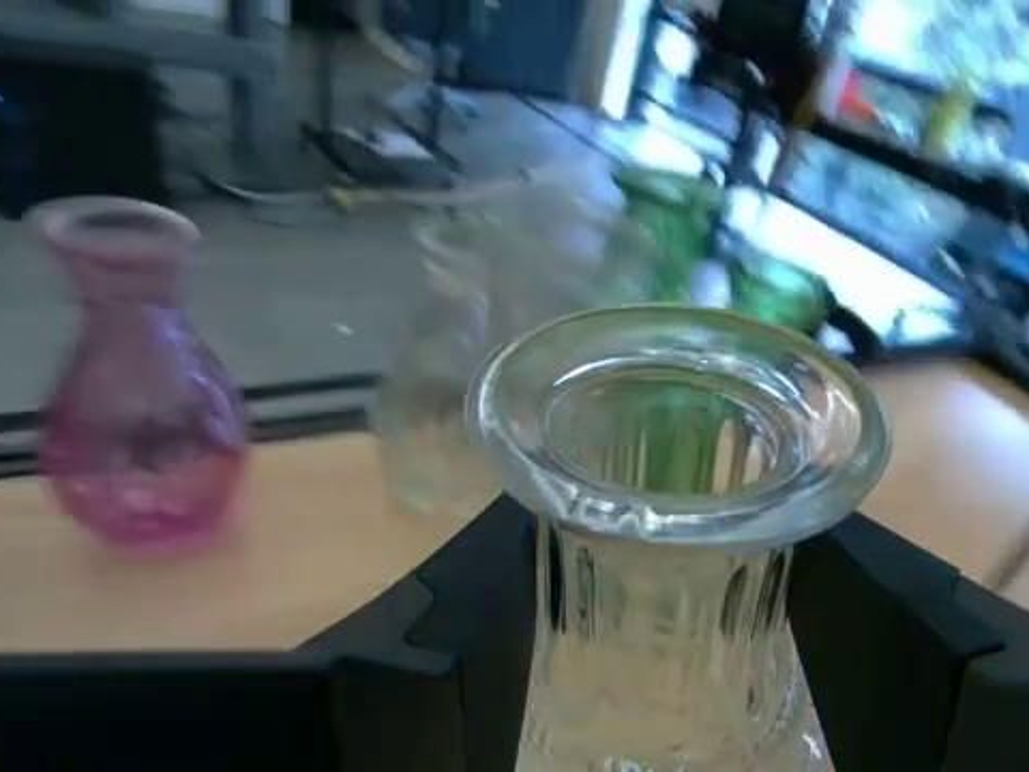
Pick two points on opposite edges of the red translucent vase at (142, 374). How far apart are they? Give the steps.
True size ≈ 11.0 cm
Edges: (136, 202), (148, 545)
Apparent size = √((148 - 136)² + (545 - 202)²) = 343 px
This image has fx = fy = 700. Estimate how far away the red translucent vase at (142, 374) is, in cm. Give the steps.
Distance = focal length × true size / apparent size = 700 × 11.0 / 343 = 22.4 cm
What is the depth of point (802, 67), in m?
2.023
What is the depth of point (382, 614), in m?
0.064
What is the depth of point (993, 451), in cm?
53.5
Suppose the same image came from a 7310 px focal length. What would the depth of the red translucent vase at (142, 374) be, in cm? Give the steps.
Distance = focal length × true size / apparent size = 7310 × 11.0 / 343 = 234.4 cm
